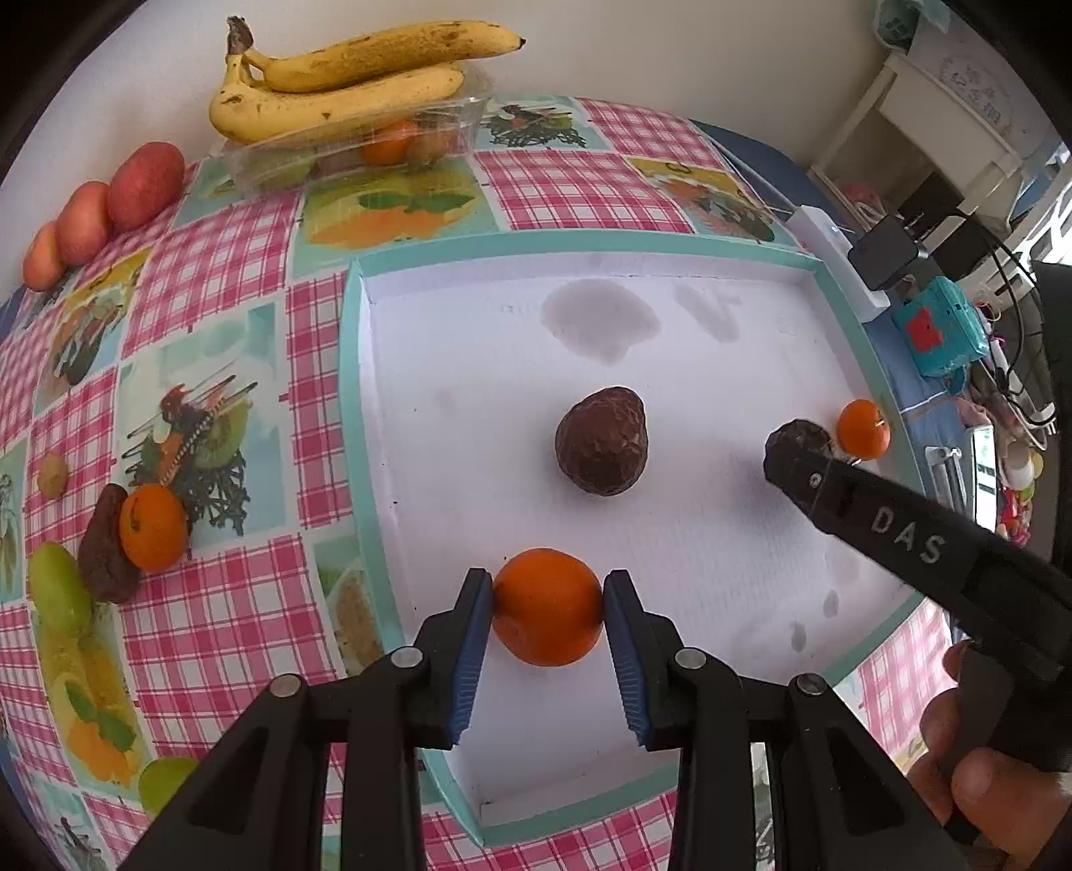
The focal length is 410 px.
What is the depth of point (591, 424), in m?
0.14
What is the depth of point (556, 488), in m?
0.16
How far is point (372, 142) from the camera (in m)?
0.18
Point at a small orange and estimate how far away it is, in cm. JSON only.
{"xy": [549, 597], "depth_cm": 10.8}
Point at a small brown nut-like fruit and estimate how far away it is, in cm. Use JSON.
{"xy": [601, 439], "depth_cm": 14.1}
